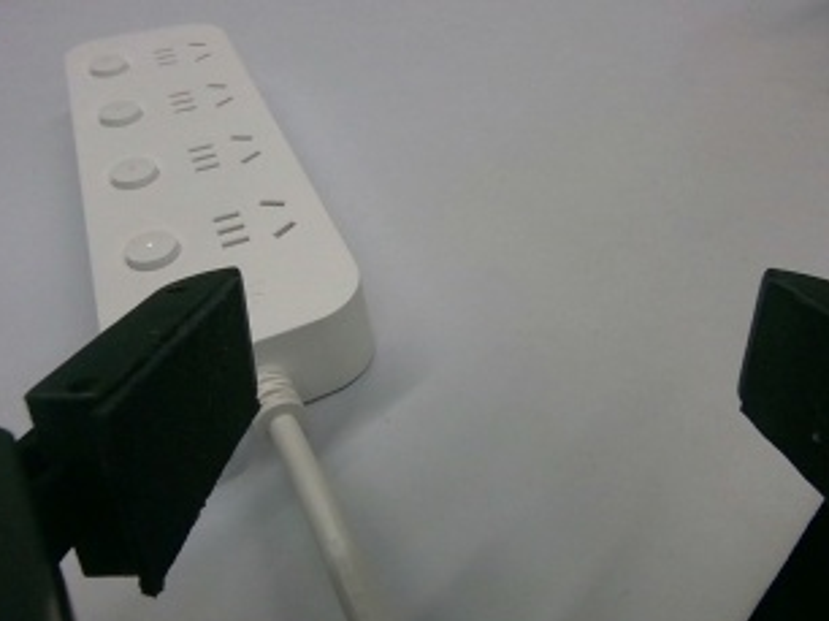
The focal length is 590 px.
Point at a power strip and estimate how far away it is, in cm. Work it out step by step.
Pixel: (201, 199)
Edge pixels: (88, 237), (318, 200)
Span in pixels = √((318 - 88)² + (237 - 200)²) = 233 px
Physical span ≈ 7.0 cm
Depth = focal length × physical span / span in pixels = 590 × 7.0 / 233 = 17.7 cm
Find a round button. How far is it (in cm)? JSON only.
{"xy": [153, 248], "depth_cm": 16.8}
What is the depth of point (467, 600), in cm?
13.6
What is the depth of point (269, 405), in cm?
14.7
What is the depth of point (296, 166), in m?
0.201
